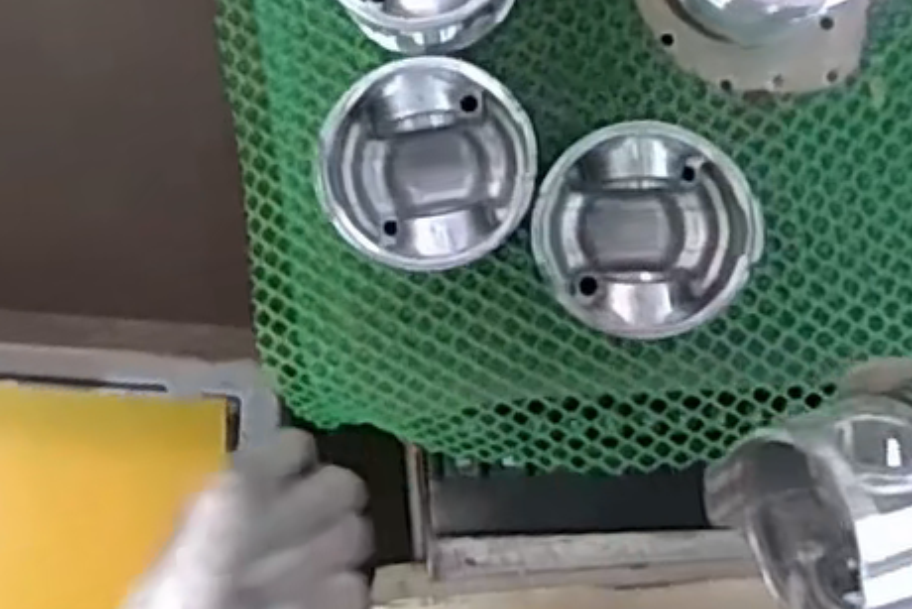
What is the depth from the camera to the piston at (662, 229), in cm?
54.4
